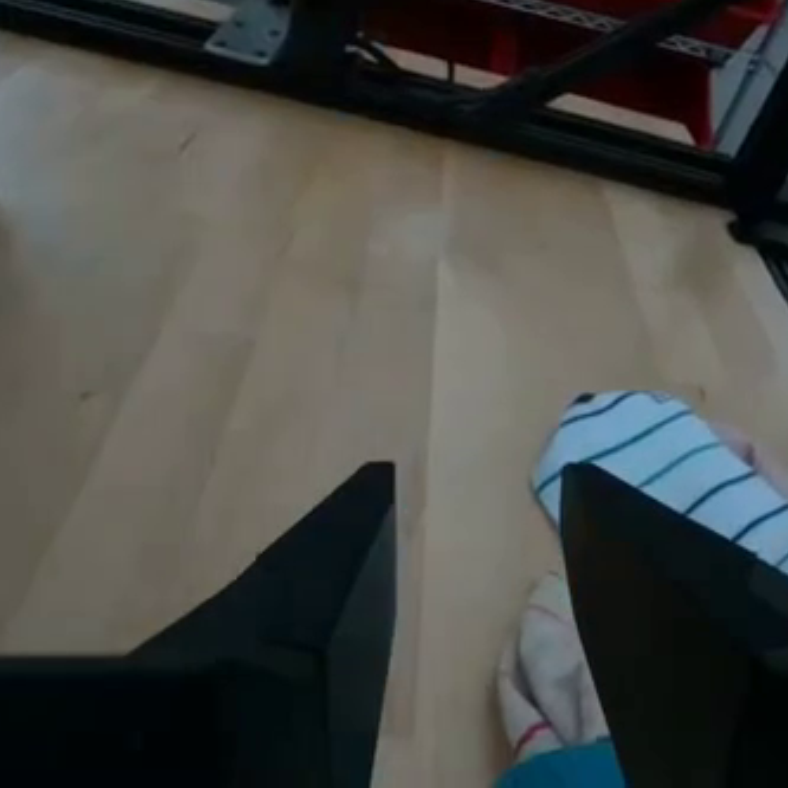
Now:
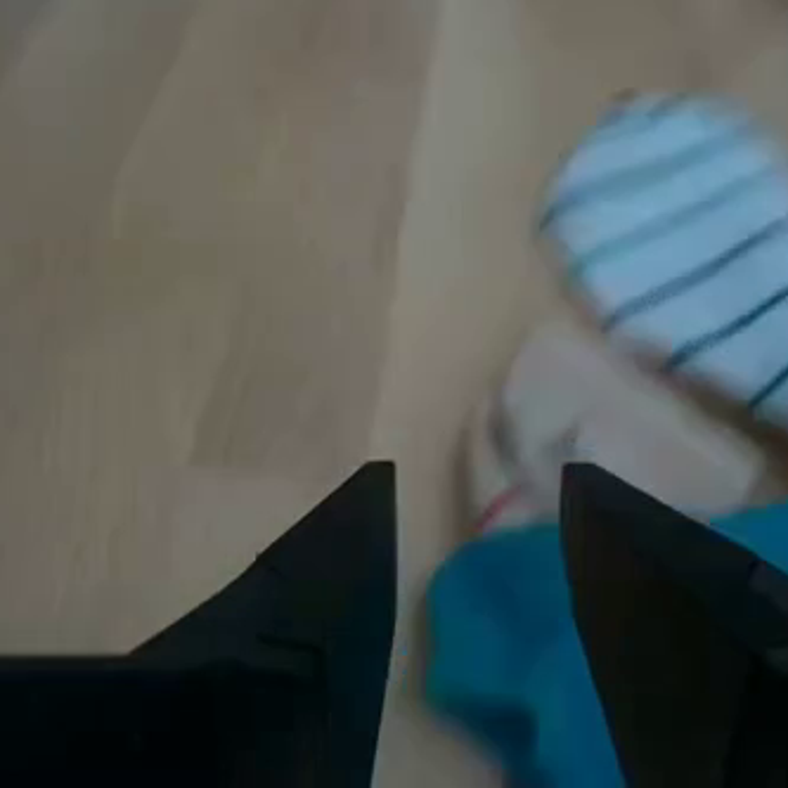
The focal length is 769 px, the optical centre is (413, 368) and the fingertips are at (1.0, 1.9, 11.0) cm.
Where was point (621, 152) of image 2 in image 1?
[592, 431]
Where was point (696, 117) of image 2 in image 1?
[649, 397]
